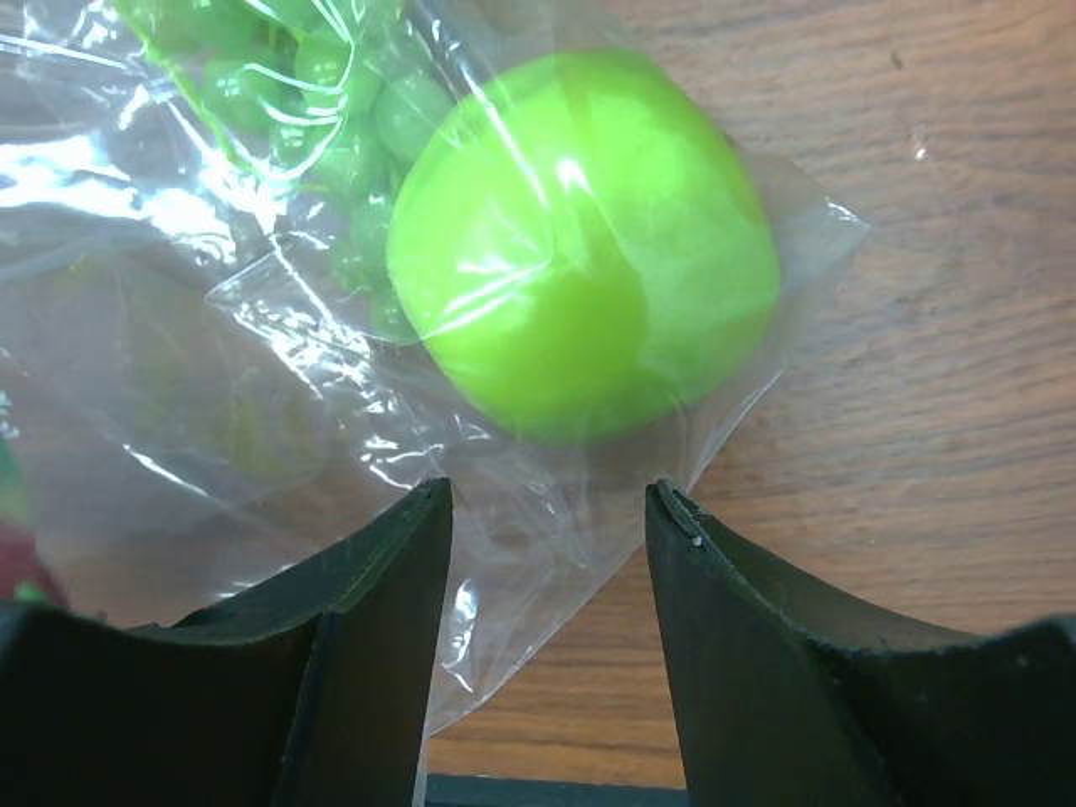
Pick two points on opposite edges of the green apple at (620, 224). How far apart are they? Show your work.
True size ≈ 8.1 cm
Endpoints: (427, 348), (736, 151)
Size in the image = √((736 - 427)² + (348 - 151)²) = 366 px
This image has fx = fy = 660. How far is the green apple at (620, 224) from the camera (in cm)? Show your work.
Depth = focal length · true size / size in the image = 660 · 8.1 / 366 = 14.6 cm
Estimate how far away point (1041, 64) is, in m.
0.155
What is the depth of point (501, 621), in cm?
22.4
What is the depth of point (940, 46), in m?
0.157
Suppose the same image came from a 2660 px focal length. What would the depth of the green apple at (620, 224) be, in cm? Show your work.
Depth = focal length · true size / size in the image = 2660 · 8.1 / 366 = 58.9 cm
